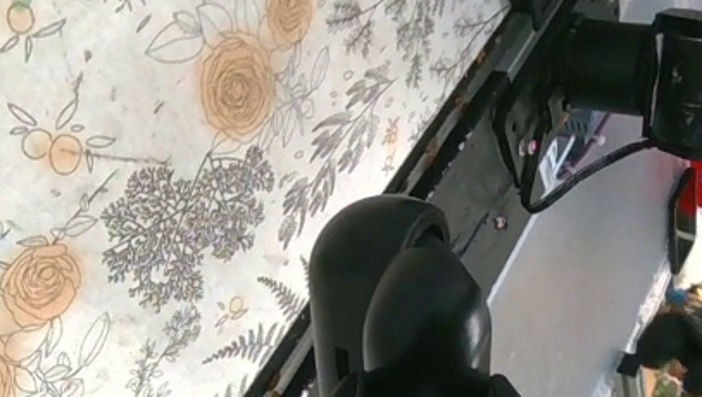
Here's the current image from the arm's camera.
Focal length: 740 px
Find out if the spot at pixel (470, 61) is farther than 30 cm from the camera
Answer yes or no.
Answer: Yes.
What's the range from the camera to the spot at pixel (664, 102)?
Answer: The depth is 46.4 cm.
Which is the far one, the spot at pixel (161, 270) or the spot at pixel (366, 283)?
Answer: The spot at pixel (161, 270) is the farther one.
